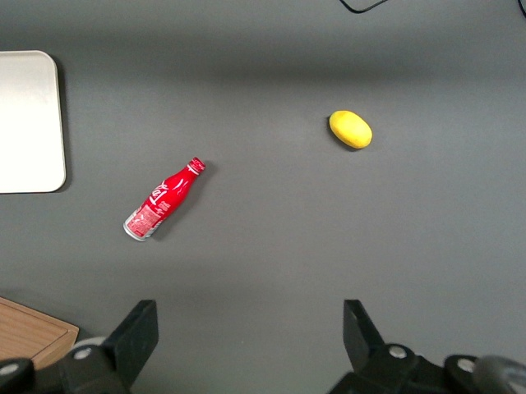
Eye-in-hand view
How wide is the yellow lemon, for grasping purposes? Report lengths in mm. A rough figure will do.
~48 mm
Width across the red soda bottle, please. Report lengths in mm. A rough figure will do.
~48 mm
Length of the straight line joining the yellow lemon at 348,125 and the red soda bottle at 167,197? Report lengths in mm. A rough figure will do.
~323 mm
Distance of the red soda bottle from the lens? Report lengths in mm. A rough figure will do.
~545 mm
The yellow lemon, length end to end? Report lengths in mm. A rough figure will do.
~77 mm
